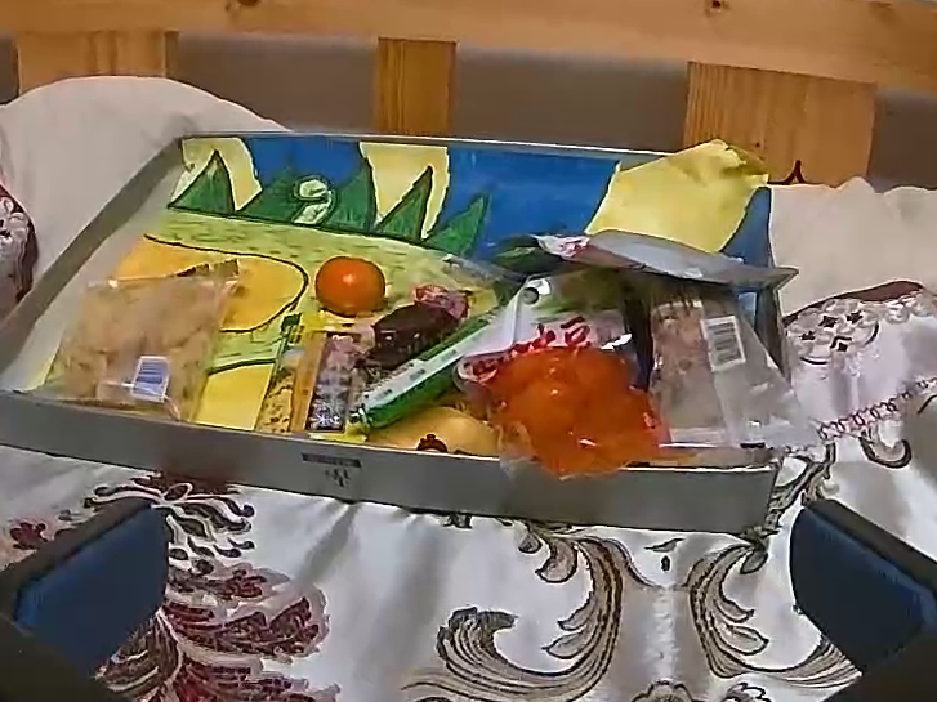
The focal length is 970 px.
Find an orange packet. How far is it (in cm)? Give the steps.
Position in the image: (571, 412)
Edge pixels: (489, 421), (648, 397)
Size in pixels = sqrt((648 - 489)^2 + (421 - 397)^2) = 161 px
Actual size: about 6.2 cm
Depth = focal length * actual size / size in pixels = 970 * 6.2 / 161 = 37.4 cm
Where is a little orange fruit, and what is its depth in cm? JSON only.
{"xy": [351, 284], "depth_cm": 46.4}
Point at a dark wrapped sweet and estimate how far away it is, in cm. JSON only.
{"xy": [416, 327], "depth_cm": 43.9}
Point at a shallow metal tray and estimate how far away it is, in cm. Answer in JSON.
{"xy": [339, 469], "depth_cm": 36.3}
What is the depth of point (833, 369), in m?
0.409
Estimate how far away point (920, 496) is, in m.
0.347
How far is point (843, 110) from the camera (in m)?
0.552
